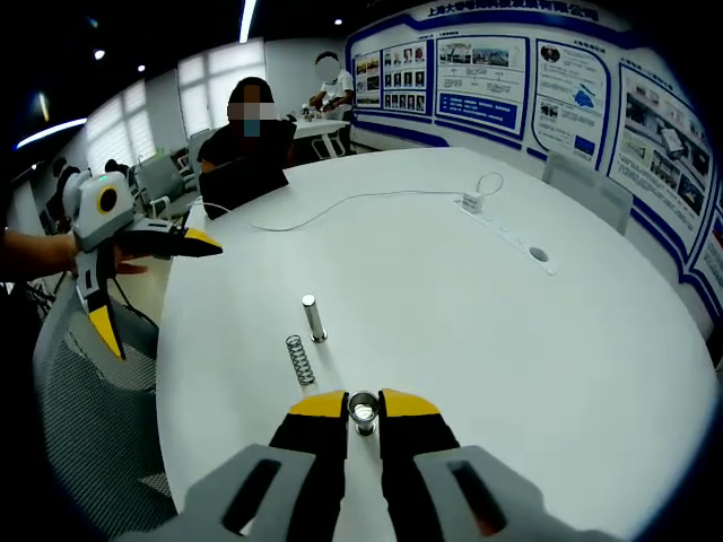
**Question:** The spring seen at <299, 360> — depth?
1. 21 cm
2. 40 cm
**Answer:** 1. 21 cm

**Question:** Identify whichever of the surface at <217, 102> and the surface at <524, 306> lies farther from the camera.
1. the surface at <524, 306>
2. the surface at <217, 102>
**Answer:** 2. the surface at <217, 102>

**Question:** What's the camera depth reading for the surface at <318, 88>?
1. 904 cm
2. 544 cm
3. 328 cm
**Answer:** 3. 328 cm

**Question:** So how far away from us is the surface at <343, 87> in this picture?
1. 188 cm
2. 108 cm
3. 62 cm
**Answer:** 1. 188 cm

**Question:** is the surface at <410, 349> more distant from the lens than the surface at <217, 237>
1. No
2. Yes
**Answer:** 1. No

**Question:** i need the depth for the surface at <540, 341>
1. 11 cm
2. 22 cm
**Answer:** 2. 22 cm

